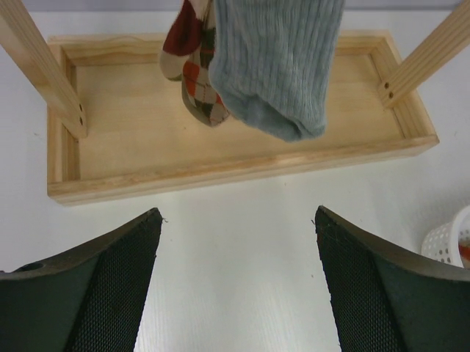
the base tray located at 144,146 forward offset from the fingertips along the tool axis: 22.1 centimetres.
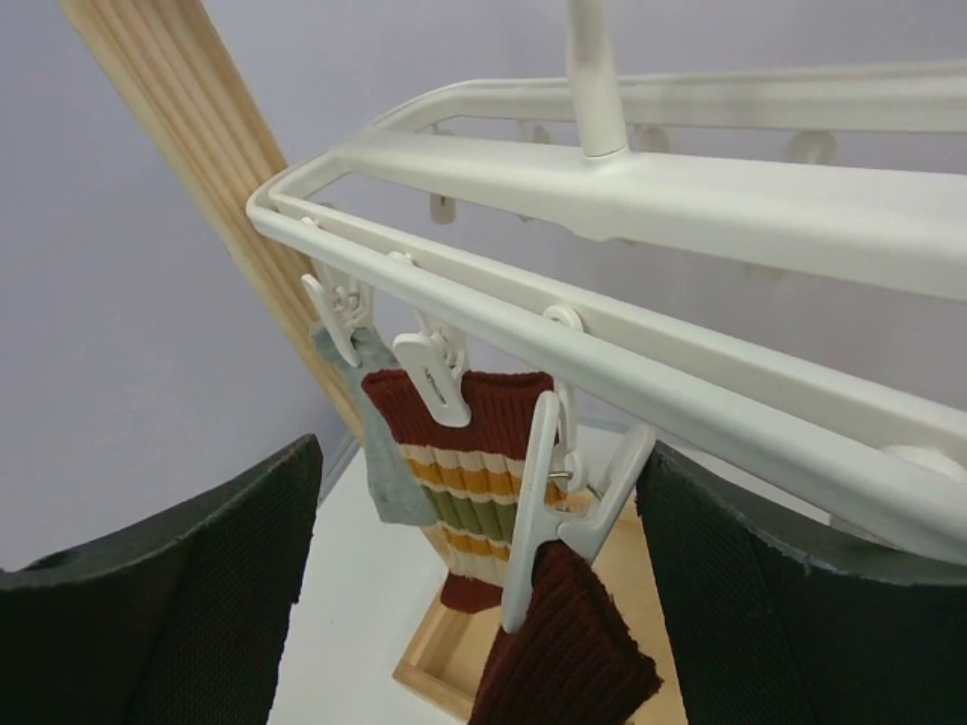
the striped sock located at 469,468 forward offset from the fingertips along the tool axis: 4.1 centimetres.
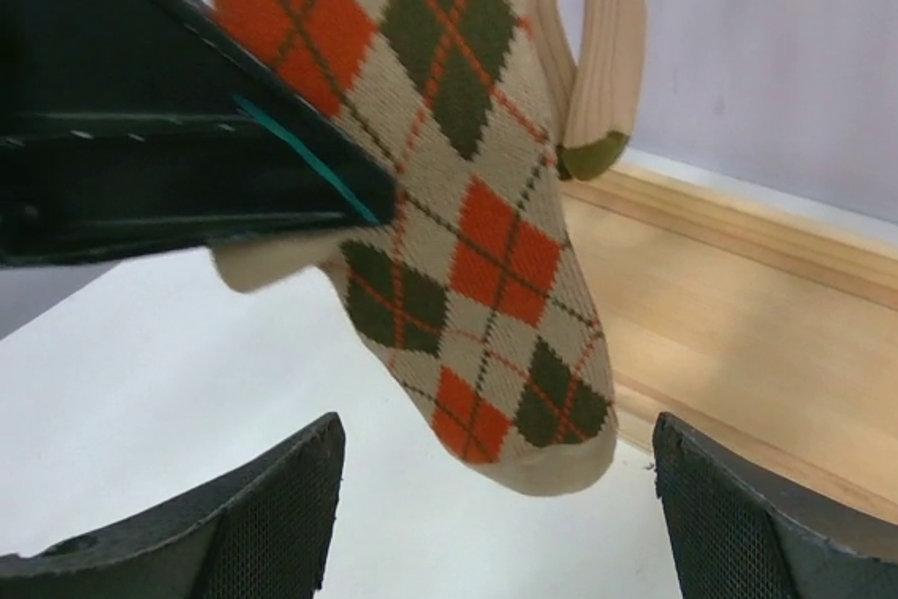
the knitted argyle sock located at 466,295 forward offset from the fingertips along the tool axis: 4.7 centimetres.
